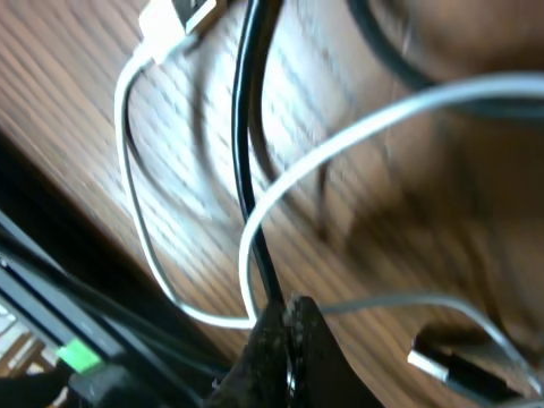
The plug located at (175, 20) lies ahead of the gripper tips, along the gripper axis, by 4.0 centimeters.
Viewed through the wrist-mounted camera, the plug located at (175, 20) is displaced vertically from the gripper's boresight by 7.5 centimeters up.
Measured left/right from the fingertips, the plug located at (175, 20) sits 2.9 centimeters left.
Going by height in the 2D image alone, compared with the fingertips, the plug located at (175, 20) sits higher.
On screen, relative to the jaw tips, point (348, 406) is lower.
